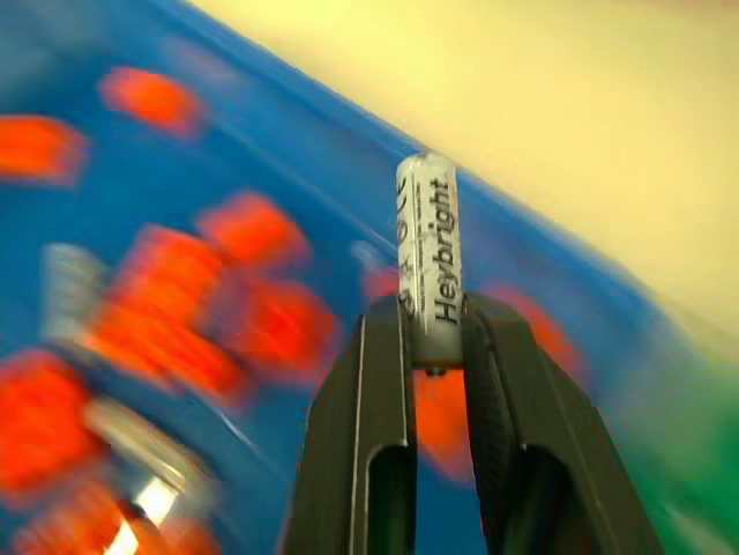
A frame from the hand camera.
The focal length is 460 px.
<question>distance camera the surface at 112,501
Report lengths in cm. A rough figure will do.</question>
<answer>The depth is 15 cm.</answer>
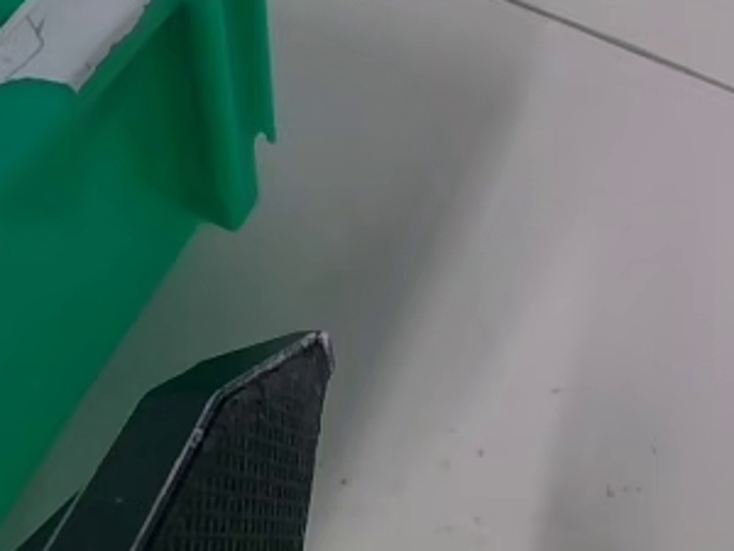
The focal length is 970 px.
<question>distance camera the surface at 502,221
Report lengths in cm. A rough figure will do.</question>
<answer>The depth is 21 cm.</answer>
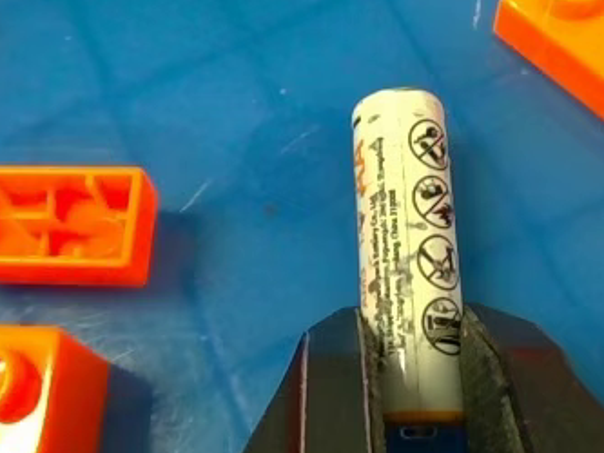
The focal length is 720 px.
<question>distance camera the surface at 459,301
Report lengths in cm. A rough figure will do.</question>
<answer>The depth is 10 cm.</answer>
